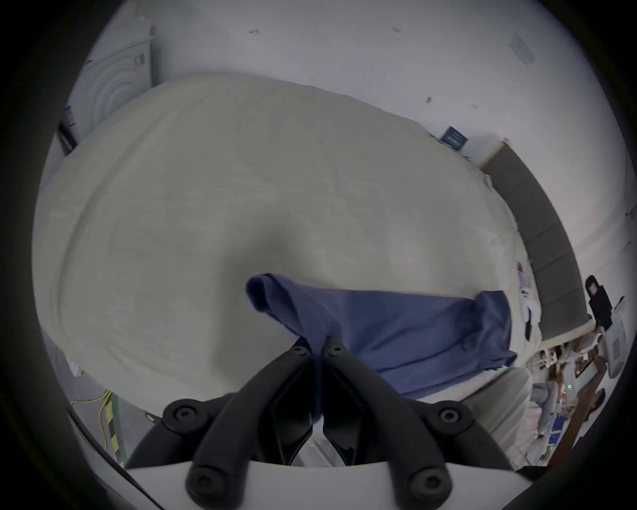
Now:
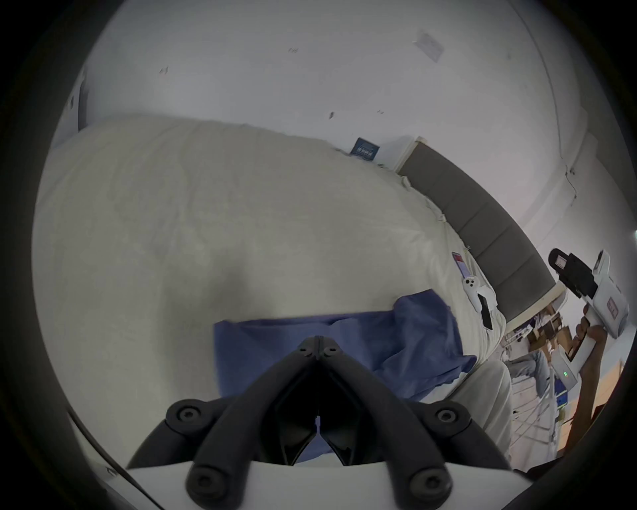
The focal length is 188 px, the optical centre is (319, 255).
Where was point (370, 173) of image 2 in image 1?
[457, 165]
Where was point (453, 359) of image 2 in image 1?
[503, 351]
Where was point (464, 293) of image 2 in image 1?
[518, 301]
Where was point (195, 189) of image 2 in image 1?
[330, 160]
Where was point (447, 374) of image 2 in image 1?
[497, 361]
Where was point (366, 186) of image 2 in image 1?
[459, 180]
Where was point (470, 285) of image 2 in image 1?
[524, 296]
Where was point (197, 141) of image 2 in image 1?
[310, 109]
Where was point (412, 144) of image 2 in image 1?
[498, 144]
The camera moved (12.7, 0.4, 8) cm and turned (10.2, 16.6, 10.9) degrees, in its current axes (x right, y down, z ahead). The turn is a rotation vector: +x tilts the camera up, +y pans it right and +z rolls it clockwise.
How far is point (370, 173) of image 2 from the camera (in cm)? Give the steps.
Same point in image 1: (457, 165)
Lens distortion: too large to triangulate
Estimated depth ~ 82.9 cm
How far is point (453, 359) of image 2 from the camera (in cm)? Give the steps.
Same point in image 1: (503, 351)
Lens distortion: too large to triangulate
Estimated depth ~ 25.1 cm
